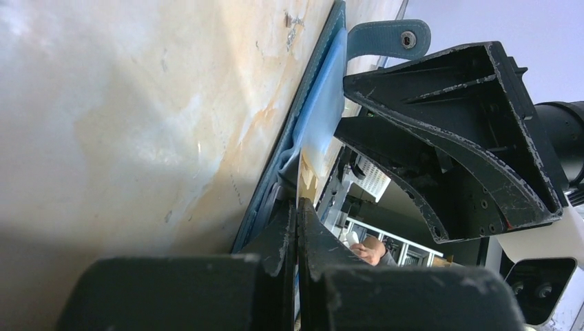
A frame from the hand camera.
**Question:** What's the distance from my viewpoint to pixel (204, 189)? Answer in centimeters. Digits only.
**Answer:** 8.0

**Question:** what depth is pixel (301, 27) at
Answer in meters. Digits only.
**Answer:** 0.104

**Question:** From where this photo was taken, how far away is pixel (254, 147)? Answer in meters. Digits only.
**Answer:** 0.103

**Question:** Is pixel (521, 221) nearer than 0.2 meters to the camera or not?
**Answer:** Yes.

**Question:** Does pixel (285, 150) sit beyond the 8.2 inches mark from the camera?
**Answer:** No.

